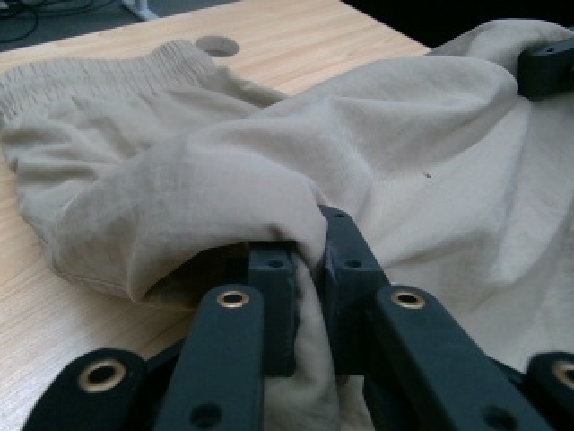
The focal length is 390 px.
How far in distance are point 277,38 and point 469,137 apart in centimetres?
35.7

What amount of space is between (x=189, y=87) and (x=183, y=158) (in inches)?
9.56

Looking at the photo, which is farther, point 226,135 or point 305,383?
point 226,135

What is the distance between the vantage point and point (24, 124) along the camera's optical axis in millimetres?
244

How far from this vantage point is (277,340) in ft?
0.259

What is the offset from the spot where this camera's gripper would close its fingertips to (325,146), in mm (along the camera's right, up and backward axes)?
(11, 29, -10)

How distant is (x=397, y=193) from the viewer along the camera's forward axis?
14.8 cm

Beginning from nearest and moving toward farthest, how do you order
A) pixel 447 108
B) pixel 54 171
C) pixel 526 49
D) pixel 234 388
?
pixel 234 388, pixel 447 108, pixel 526 49, pixel 54 171

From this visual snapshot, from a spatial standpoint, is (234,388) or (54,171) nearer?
(234,388)

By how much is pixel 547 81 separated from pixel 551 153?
0.115 ft

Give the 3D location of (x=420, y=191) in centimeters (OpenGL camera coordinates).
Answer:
(5.0, 0.9, -15.2)

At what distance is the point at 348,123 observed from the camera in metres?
0.143

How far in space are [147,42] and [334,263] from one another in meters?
0.417

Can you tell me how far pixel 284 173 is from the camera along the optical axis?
0.328 ft

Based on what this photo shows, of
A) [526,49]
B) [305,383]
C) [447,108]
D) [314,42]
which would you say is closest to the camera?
[305,383]

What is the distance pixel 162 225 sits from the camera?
9.1 cm

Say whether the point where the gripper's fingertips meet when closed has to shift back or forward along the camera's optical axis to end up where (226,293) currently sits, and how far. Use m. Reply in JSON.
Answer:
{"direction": "back", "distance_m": 0.041}

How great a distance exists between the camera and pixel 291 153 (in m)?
0.117

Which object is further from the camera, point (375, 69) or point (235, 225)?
point (375, 69)

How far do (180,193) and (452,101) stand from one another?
136 mm

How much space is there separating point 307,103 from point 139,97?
7.58 inches

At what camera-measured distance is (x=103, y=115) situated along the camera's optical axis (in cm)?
26.5

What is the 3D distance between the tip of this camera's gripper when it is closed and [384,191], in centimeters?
5.0

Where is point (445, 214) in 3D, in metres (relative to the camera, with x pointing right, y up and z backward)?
(0.056, 0.000, -0.142)

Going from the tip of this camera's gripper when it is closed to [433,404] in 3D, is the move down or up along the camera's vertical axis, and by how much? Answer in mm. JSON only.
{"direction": "down", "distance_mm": 17}

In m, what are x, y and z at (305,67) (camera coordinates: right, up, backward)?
(0.020, 0.166, -0.438)

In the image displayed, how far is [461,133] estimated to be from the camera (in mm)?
174
